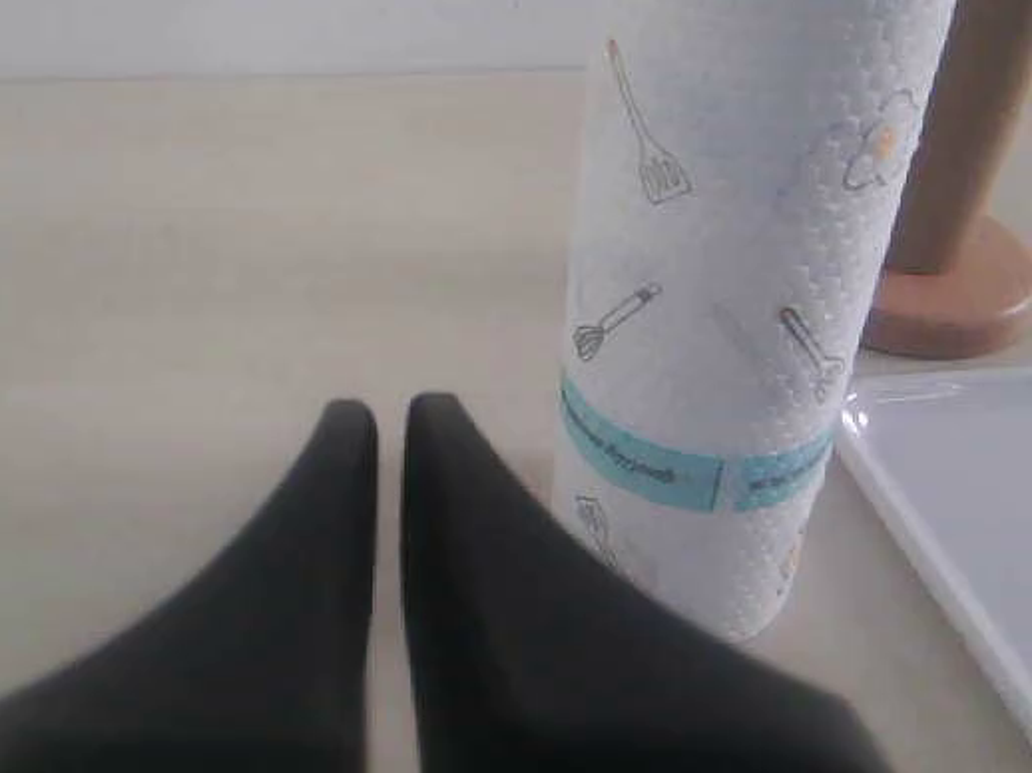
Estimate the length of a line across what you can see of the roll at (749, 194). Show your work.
Actual size ≈ 7.4 cm
Endpoints: (582, 147), (889, 234)
Size in the image = √((889 - 582)² + (234 - 147)²) = 319 px
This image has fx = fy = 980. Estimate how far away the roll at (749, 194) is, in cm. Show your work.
Depth = focal length · actual size / size in the image = 980 · 7.4 / 319 = 22.7 cm
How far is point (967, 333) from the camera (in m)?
0.413
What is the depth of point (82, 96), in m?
0.640
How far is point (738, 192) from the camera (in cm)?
22.0
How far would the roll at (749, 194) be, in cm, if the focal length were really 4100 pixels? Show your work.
Depth = focal length · actual size / size in the image = 4100 · 7.4 / 319 = 95.1 cm
